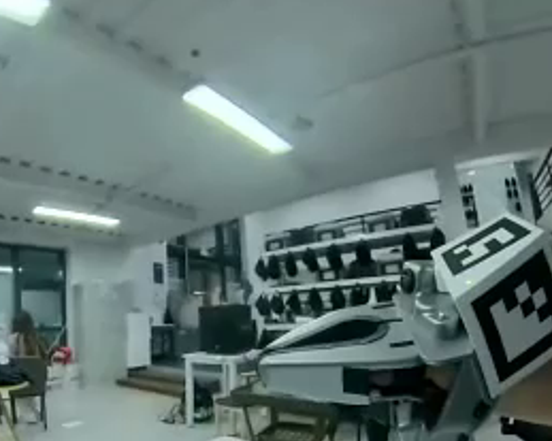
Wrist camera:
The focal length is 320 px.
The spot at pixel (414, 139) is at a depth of 3745 mm.
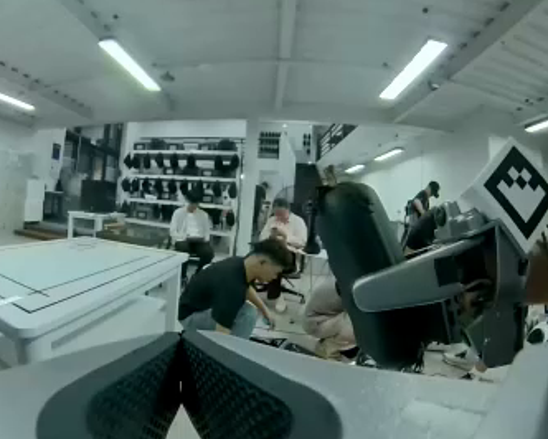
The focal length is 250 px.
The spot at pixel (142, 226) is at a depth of 3846 mm.
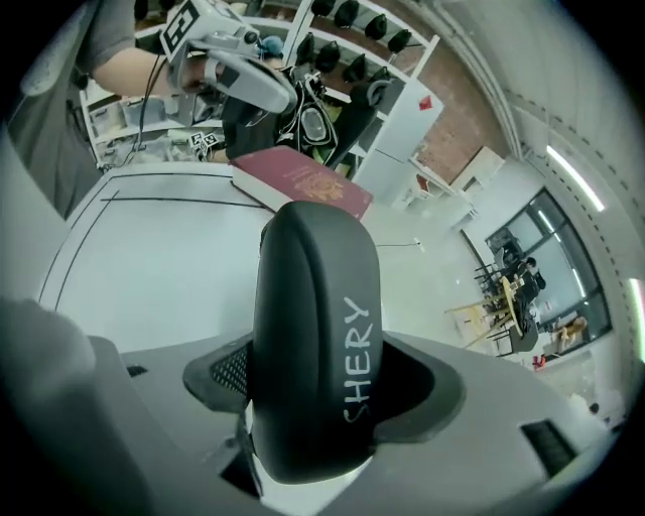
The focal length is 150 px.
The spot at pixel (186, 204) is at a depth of 183 mm.
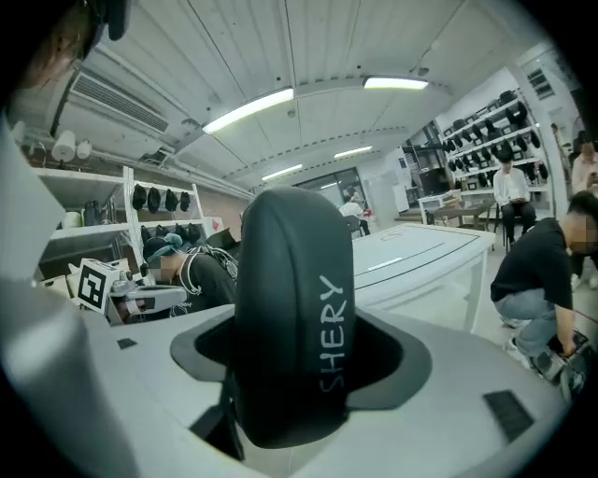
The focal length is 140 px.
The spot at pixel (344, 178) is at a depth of 5042 mm.
